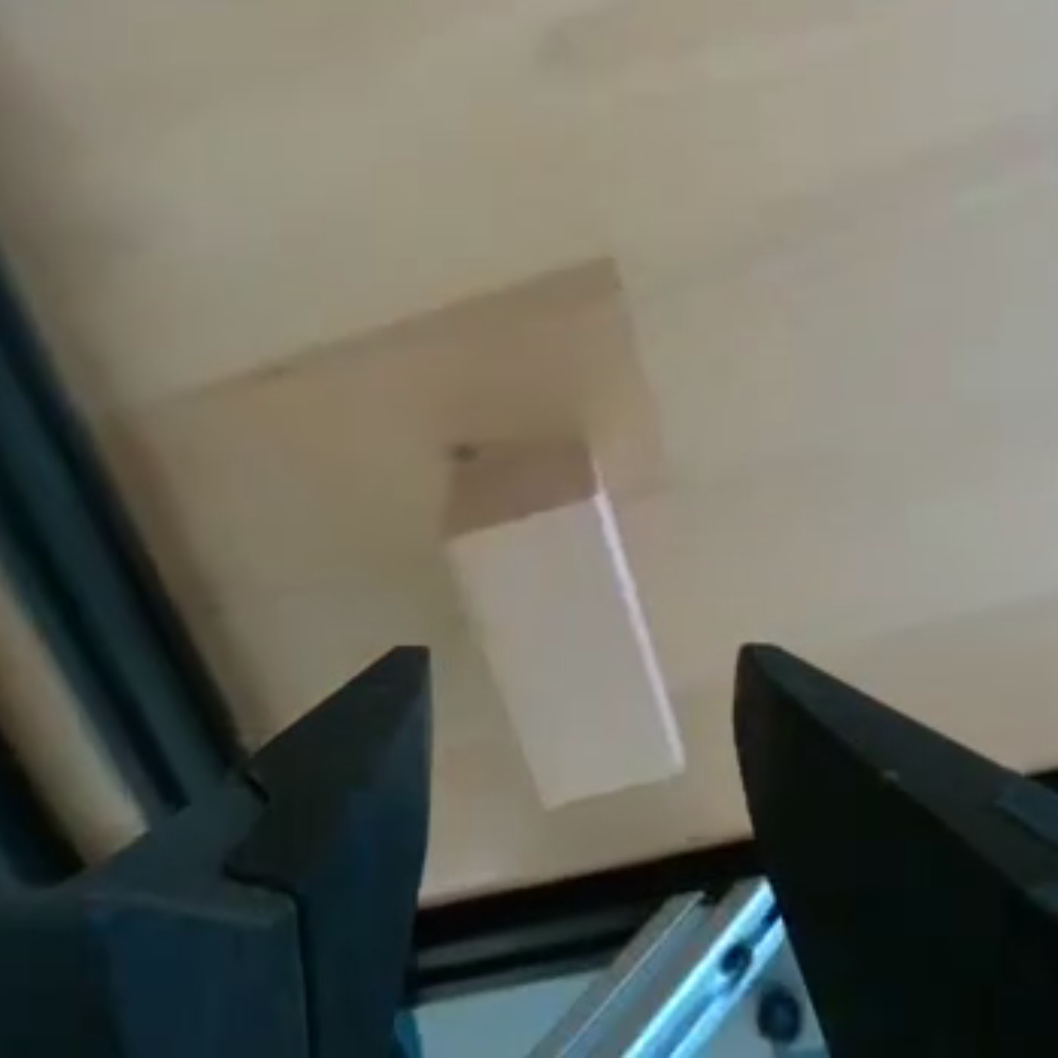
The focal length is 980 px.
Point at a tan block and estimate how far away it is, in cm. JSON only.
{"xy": [565, 641], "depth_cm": 18.8}
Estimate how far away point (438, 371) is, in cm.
19.4
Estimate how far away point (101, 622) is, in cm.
20.8
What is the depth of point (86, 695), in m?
0.215
